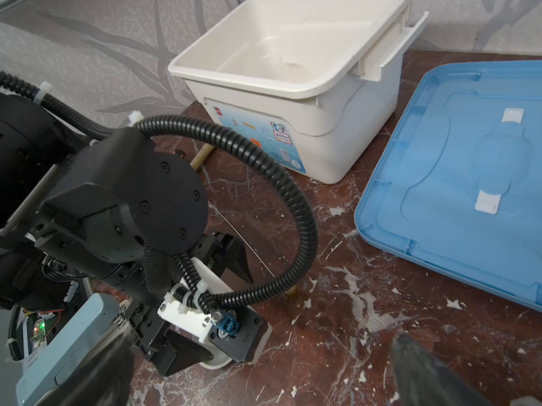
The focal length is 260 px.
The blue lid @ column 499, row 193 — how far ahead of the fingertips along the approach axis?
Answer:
Roughly 19.3cm.
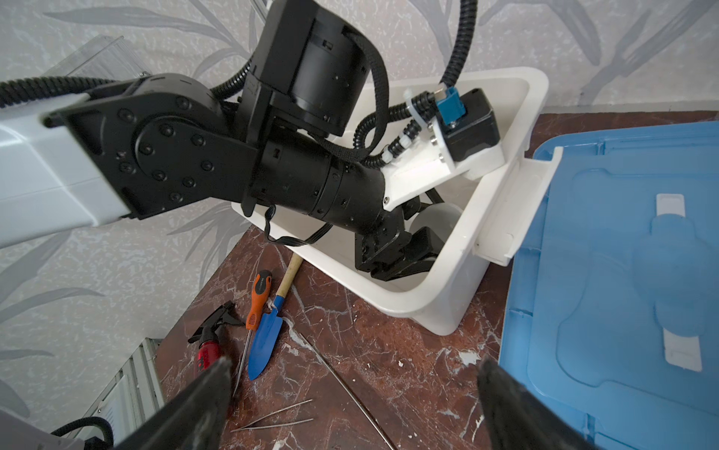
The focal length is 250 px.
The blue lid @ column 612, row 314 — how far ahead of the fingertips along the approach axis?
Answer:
Roughly 11.3cm.
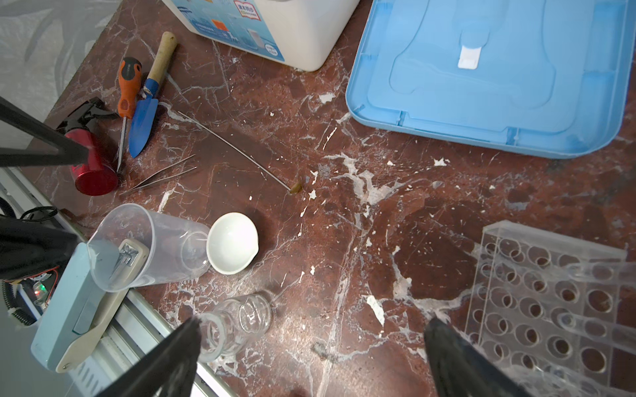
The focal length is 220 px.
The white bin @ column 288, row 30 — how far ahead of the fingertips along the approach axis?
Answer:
Roughly 24.0cm.
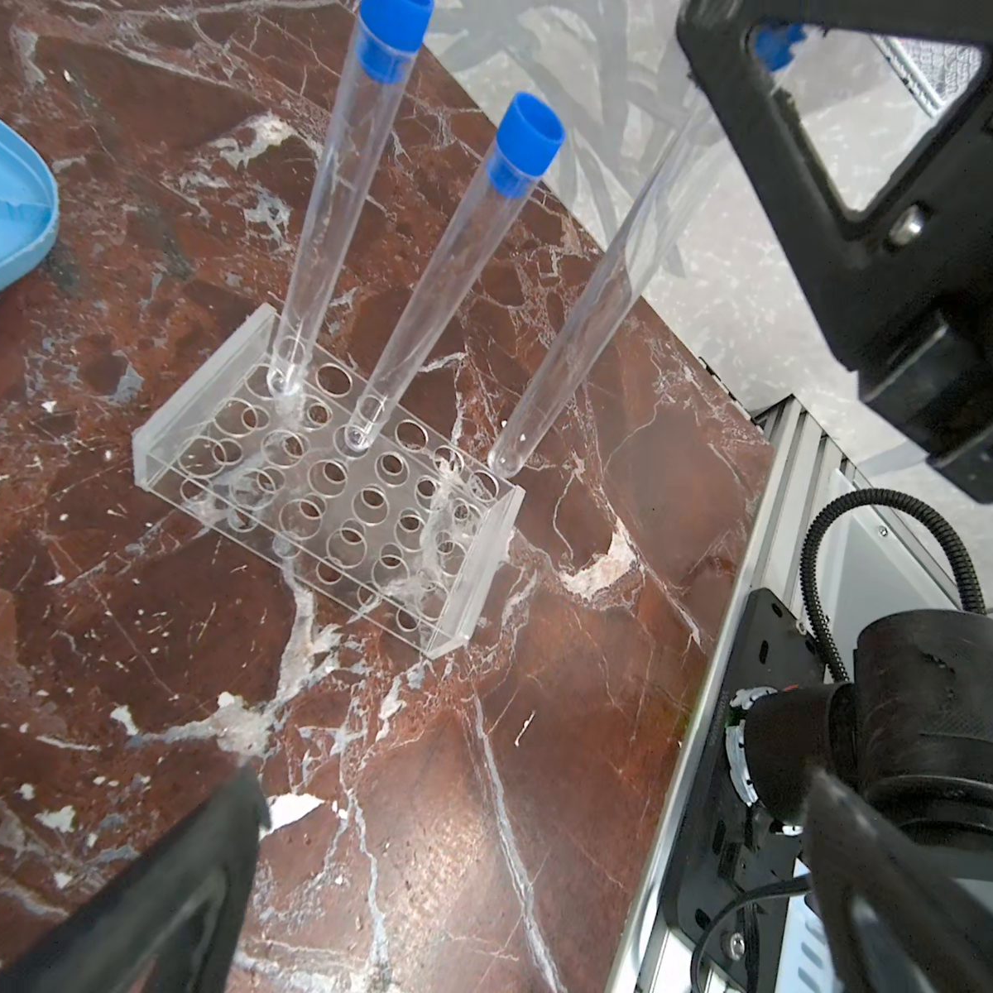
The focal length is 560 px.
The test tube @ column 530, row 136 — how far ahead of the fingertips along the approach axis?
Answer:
Roughly 10.0cm.
